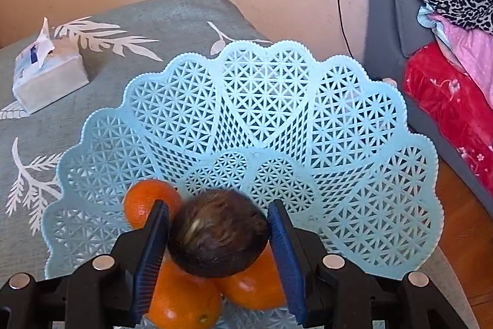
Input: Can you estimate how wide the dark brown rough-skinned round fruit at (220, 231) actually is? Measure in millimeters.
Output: That'd be about 39 millimeters.
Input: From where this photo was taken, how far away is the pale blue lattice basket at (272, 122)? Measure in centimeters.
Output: Its depth is about 21.1 centimeters.
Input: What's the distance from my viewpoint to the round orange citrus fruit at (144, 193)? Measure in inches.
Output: Its depth is about 6.2 inches.
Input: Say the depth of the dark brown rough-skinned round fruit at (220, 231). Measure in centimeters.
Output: That's 10.1 centimeters.
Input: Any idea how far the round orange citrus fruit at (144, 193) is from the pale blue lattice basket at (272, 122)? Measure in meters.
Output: Straight line: 0.106 meters.
